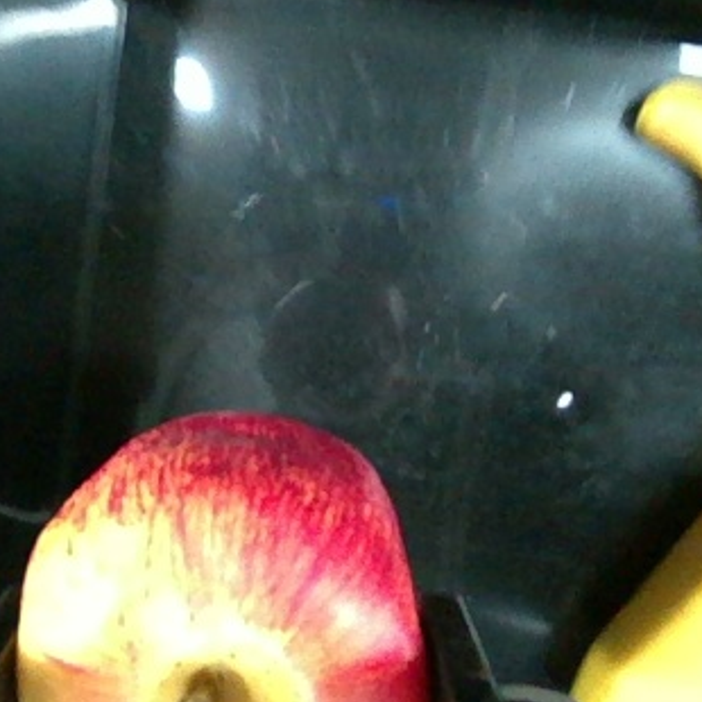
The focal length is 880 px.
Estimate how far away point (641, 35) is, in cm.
24.2
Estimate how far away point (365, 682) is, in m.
0.126
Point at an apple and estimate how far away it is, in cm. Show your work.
Pixel: (225, 660)
Endpoints: (19, 636), (420, 636)
Size in pixels = 420 - 19 = 401 px
Actual size ≈ 6.0 cm
Depth = focal length · actual size / size in pixels = 880 · 6.0 / 401 = 13.2 cm
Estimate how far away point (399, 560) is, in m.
0.140
